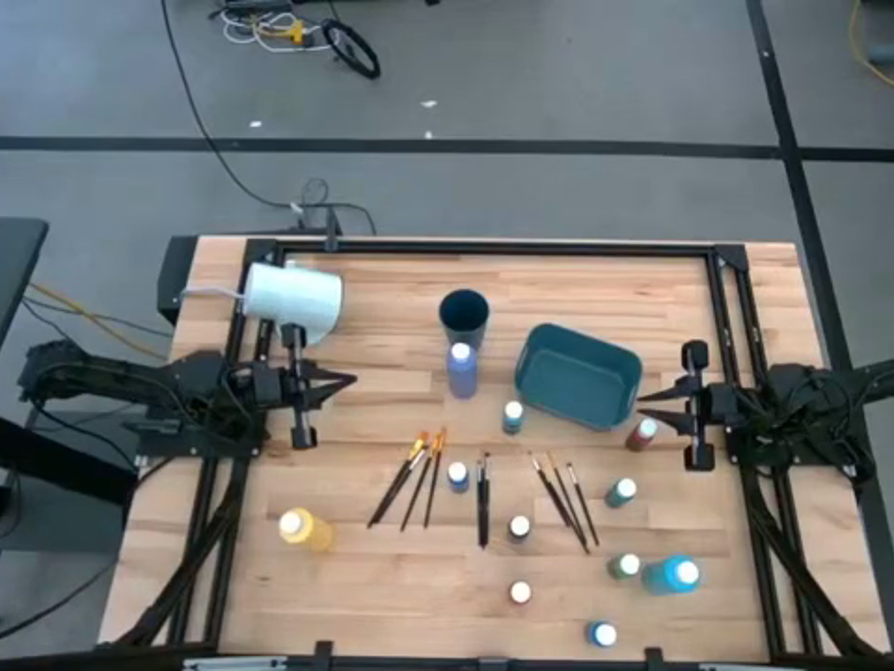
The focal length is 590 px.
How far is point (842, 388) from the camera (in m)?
0.854
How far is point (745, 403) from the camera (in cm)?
84.0
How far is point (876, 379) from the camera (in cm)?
86.2
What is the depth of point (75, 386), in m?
0.898
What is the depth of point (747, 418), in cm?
84.3
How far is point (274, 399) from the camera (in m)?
0.783
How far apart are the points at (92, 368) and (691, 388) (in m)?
0.864
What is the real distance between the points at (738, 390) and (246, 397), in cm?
69.7
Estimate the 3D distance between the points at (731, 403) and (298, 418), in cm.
59.8
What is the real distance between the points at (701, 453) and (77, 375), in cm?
88.9
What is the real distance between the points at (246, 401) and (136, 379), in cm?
17.0
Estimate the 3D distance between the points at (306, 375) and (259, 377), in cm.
7.1
